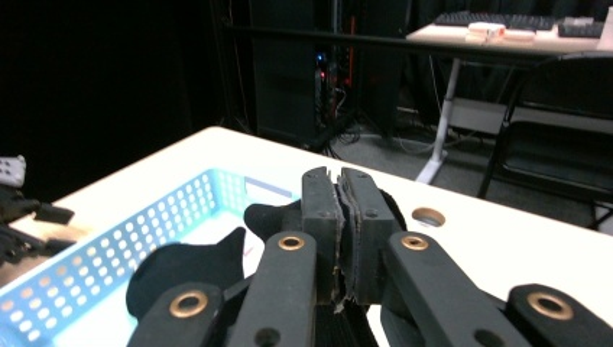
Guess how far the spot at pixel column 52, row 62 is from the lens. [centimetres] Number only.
112.1
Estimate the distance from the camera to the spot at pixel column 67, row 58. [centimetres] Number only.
115.9
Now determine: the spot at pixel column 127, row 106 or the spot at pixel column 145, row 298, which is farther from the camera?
spot at pixel column 127, row 106
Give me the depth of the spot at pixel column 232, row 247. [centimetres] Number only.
39.0
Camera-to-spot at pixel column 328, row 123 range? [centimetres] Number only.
207.2
